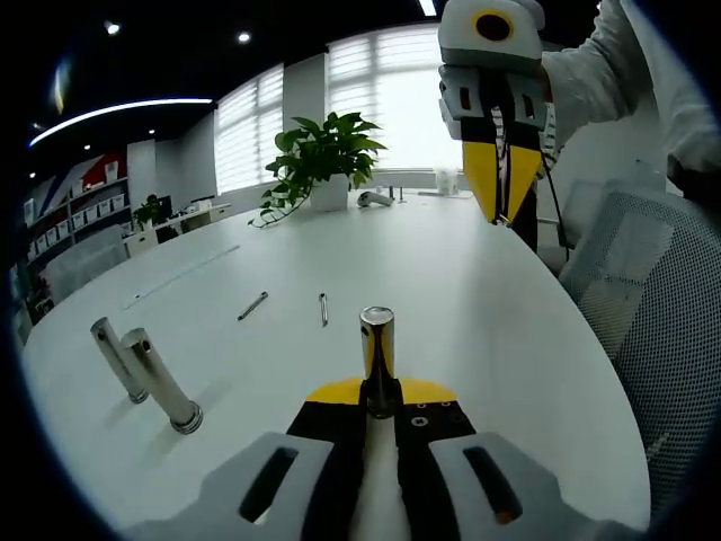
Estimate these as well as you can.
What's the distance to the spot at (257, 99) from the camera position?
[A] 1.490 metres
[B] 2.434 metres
[B]
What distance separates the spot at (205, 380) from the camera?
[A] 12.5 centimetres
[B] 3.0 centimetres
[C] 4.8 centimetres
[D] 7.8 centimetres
[A]
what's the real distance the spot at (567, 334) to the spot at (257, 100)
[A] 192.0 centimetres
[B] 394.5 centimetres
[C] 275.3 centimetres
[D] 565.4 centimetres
[B]
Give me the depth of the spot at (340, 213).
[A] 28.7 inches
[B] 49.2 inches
[A]
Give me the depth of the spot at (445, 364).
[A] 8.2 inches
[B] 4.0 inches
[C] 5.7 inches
[C]
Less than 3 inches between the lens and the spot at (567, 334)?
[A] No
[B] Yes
[A]
